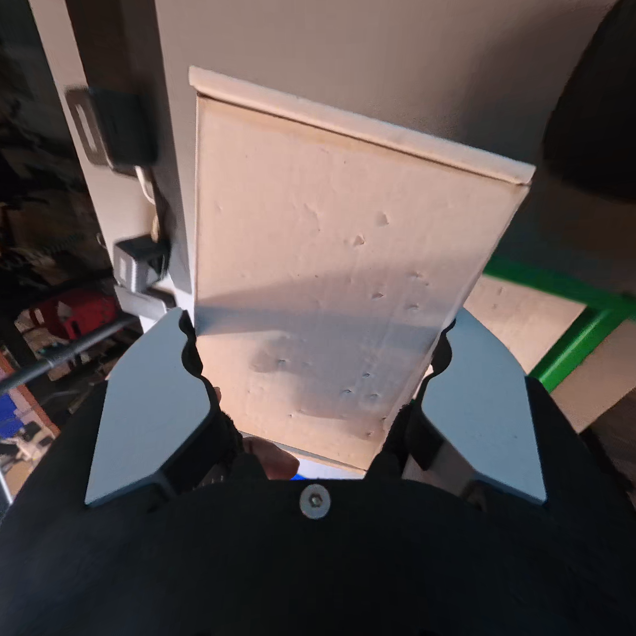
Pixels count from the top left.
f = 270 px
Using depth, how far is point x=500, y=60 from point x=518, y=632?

11.9 inches

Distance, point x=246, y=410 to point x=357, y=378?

2.4 inches

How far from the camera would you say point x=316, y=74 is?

9.6 inches

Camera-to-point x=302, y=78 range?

9.8 inches

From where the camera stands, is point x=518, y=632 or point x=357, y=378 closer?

point x=518, y=632

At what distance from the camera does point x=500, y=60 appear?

7.8 inches

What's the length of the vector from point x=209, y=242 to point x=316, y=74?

9.7 inches

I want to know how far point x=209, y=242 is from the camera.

3.9 inches

